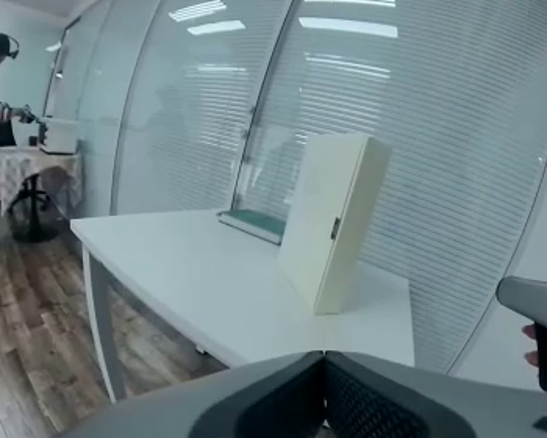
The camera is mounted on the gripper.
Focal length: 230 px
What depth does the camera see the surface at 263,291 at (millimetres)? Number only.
461

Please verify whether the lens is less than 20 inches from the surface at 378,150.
yep

